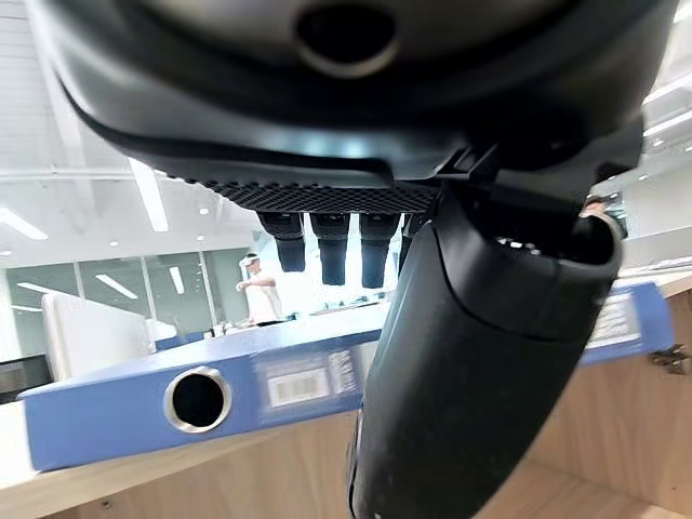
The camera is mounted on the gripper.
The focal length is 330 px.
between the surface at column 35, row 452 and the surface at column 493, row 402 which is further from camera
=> the surface at column 35, row 452
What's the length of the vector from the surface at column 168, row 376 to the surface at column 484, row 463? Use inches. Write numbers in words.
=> five inches
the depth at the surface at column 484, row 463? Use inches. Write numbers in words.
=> three inches
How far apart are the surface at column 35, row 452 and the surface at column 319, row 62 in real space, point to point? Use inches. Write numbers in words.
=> eight inches
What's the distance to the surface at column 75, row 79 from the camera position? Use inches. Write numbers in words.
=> two inches
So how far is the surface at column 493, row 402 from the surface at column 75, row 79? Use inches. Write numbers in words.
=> four inches
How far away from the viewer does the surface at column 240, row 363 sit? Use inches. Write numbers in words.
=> six inches
